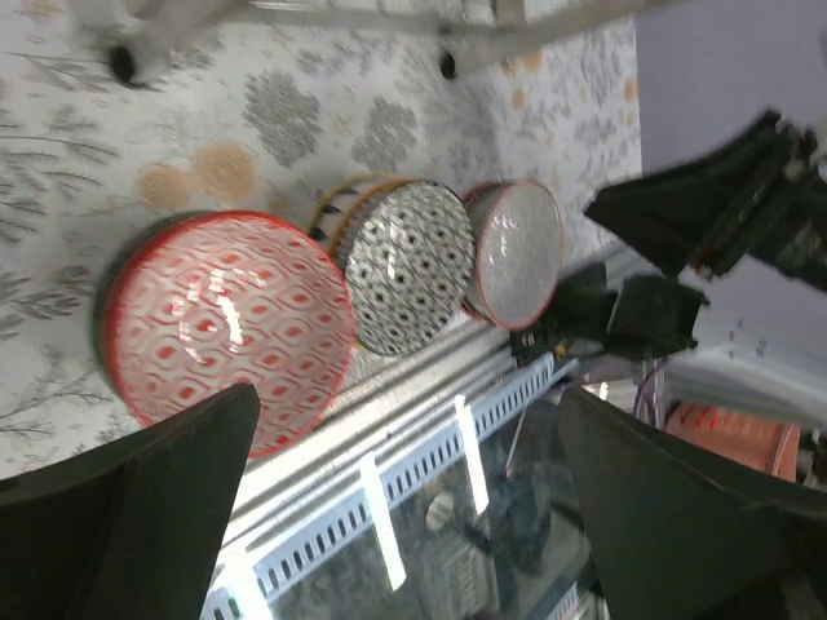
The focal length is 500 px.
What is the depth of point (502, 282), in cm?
39.6
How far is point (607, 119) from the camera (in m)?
0.64
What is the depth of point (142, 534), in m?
0.09
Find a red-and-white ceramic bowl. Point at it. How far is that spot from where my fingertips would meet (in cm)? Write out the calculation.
Where the fingertips would meet: pixel (403, 380), depth ~ 14.9 cm
Red-and-white ceramic bowl: pixel (230, 297), depth ~ 27.8 cm
Forward = object depth - fingertip depth = 27.8 - 14.9 = 12.9 cm
Right of the fingertips ~ -9.9 cm
Down from the fingertips ~ -3.0 cm
Straight-line distance = sqrt(forward**2 + right**2 + down**2) = sqrt(12.9**2 + (-9.9)**2 + (-3.0)**2) = 16.5 cm
